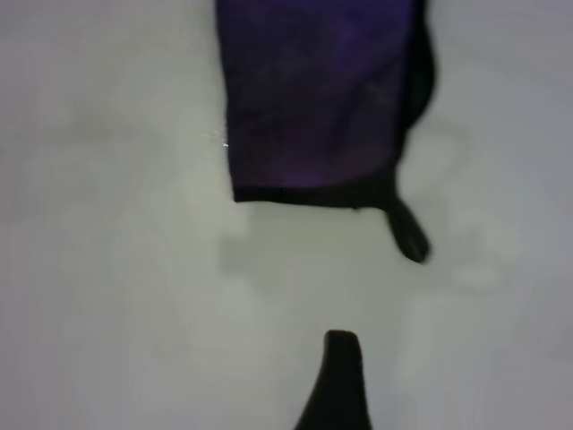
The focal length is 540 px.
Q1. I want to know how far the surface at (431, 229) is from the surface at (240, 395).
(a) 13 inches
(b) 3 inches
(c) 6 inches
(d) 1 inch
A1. c

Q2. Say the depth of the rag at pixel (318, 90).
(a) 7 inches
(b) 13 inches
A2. b

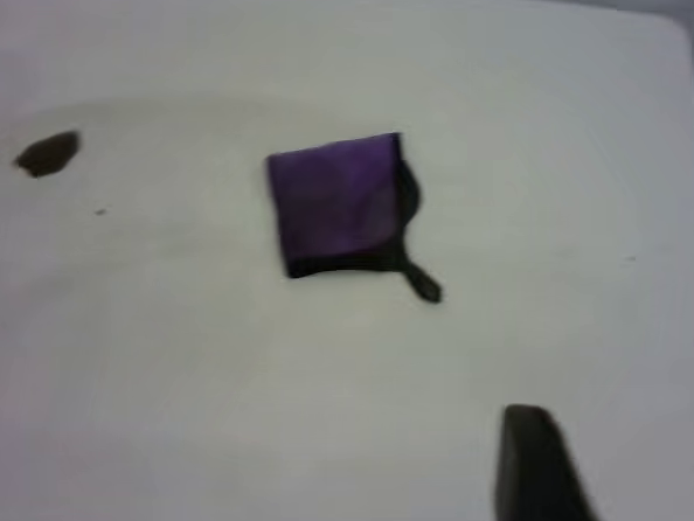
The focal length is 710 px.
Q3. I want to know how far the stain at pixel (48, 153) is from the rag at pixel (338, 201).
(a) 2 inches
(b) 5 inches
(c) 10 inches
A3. c

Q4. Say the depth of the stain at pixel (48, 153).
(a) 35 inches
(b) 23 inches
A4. b

